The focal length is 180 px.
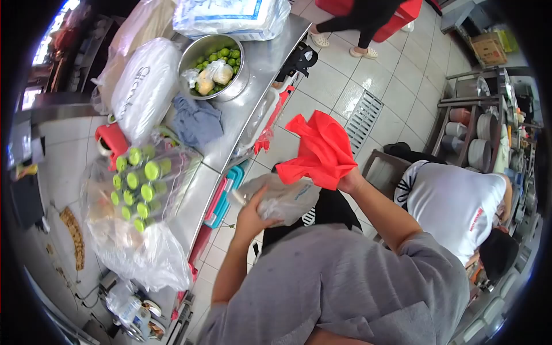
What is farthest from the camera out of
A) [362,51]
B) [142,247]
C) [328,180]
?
[362,51]

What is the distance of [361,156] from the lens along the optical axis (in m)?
1.24

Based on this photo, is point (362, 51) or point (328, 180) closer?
point (328, 180)

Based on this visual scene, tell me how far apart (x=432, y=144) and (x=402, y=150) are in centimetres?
35.8

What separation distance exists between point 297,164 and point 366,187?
0.641 ft

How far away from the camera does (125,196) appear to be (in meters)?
0.33

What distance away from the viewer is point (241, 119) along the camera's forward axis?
469 millimetres

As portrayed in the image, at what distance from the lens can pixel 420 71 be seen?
1011 mm

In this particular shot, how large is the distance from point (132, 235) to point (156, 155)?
0.36 metres

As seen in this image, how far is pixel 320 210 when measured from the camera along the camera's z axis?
721 mm

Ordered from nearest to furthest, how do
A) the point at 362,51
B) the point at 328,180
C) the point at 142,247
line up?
the point at 328,180 < the point at 142,247 < the point at 362,51

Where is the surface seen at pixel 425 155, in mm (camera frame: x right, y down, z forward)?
(1269, -146, 1148)

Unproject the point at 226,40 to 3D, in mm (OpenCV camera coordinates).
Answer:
(-153, -383, 389)

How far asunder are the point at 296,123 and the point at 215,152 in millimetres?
251

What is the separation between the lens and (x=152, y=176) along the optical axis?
1.030 feet

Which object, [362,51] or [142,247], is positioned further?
[362,51]

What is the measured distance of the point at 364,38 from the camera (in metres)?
0.84

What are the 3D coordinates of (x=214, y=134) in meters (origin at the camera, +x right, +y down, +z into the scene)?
(-0.176, -0.103, 0.445)

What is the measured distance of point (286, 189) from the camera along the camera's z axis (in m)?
0.55

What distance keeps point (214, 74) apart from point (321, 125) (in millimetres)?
296

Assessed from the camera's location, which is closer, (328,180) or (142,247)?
(328,180)

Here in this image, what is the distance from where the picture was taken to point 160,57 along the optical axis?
0.29 meters

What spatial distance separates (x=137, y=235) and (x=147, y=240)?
0.04 meters
